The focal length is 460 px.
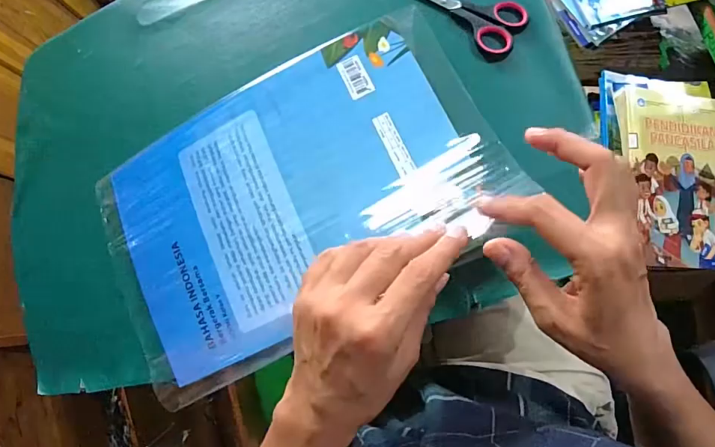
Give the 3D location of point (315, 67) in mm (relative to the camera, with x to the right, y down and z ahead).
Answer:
(-38, -132, 375)

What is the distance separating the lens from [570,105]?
0.341 metres

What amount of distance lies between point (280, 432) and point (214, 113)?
0.871 ft

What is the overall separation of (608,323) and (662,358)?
0.204ft

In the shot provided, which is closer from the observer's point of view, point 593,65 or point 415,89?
point 415,89

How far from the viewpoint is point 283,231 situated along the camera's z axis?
35.8 centimetres

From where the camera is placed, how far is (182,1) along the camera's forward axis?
434mm

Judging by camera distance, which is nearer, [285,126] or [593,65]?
[285,126]

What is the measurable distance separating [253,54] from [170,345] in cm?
26.2

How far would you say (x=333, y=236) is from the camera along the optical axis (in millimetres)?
353

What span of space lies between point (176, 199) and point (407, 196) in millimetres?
199

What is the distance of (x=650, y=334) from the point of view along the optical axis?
0.724 feet

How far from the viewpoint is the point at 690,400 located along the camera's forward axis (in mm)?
235

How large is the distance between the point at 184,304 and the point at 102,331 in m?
0.104

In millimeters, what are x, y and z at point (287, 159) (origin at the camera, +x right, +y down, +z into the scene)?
(-57, -51, 368)

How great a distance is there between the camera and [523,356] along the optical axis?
458 millimetres

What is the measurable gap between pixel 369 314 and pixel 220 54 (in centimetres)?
29.4

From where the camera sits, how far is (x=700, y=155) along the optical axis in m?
0.583

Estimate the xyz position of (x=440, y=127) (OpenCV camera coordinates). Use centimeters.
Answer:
(6.3, -7.4, 34.8)

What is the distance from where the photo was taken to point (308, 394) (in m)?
0.256
